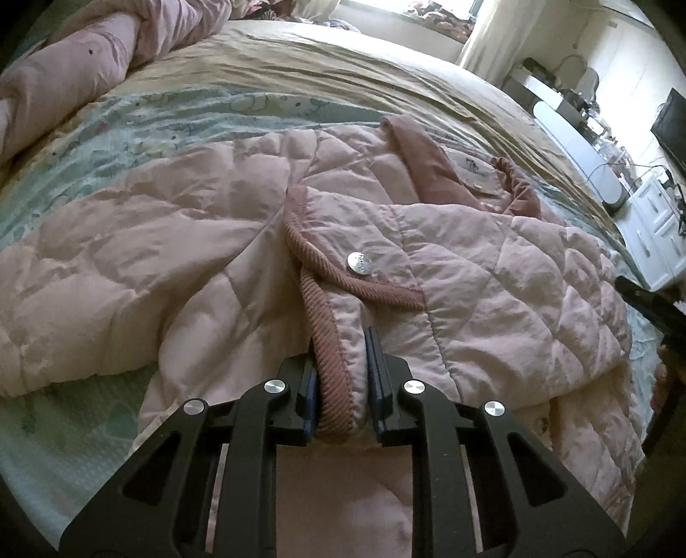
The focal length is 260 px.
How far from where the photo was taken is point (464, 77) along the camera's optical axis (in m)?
0.839

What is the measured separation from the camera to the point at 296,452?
0.102m

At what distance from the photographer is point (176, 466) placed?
4.1 centimetres

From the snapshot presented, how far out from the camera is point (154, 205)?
0.147 metres

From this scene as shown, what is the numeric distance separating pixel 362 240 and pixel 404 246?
2.9cm

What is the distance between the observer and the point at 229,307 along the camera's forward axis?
0.130 m

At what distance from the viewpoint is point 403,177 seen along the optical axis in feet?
0.737

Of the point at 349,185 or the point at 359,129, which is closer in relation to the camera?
the point at 349,185

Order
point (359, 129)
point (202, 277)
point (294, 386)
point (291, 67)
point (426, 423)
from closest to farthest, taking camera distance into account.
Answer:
point (426, 423)
point (294, 386)
point (202, 277)
point (359, 129)
point (291, 67)

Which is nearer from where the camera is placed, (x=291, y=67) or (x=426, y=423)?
(x=426, y=423)

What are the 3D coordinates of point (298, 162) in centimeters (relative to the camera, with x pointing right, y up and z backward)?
(-3.6, 9.0, -20.1)

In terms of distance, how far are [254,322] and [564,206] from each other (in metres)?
0.570

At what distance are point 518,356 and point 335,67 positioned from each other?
63.4 centimetres

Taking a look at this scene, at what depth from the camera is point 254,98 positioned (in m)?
0.298

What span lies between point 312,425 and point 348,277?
7.5 centimetres

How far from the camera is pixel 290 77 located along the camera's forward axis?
387 millimetres

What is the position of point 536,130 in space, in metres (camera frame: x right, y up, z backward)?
(0.754, 0.556, -0.708)

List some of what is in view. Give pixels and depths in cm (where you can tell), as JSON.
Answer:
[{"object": "silver snap button", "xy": [359, 263], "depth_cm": 13.5}, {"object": "pale pink quilted jacket", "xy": [223, 240], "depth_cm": 14.6}, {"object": "rolled pink duvet", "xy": [77, 64]}]
